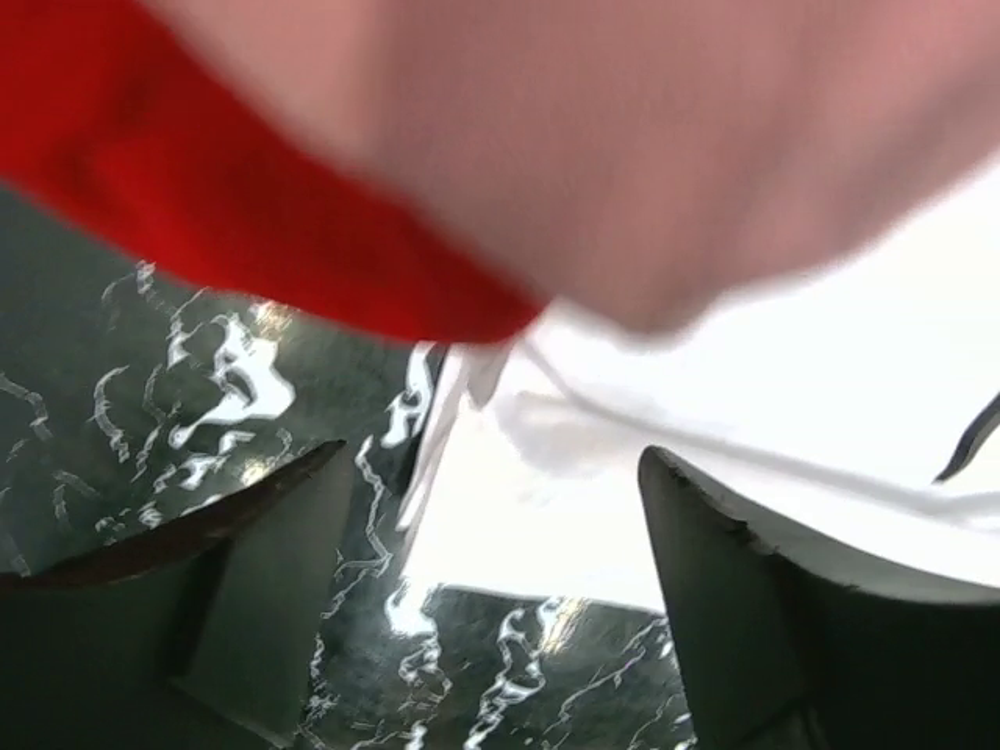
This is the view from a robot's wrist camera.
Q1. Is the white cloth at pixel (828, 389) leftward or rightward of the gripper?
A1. right

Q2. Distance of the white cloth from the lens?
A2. approx. 0.217 m

